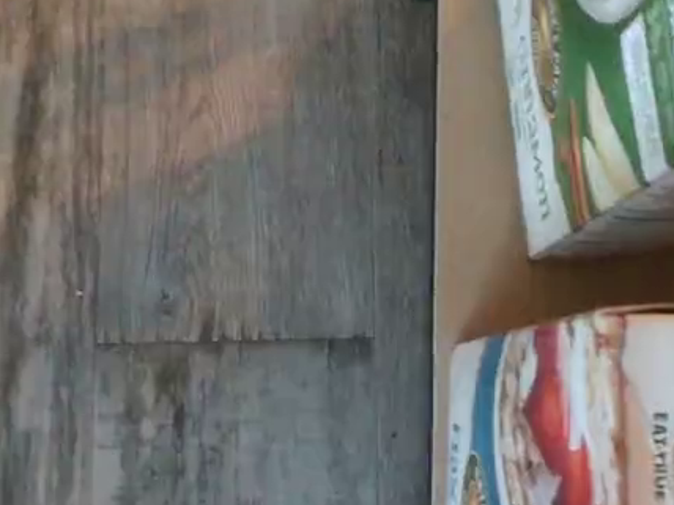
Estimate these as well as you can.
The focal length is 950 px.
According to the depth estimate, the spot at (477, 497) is 28.3 cm from the camera.
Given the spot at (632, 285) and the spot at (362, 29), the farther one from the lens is the spot at (362, 29).
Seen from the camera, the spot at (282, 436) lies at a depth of 45.4 cm.
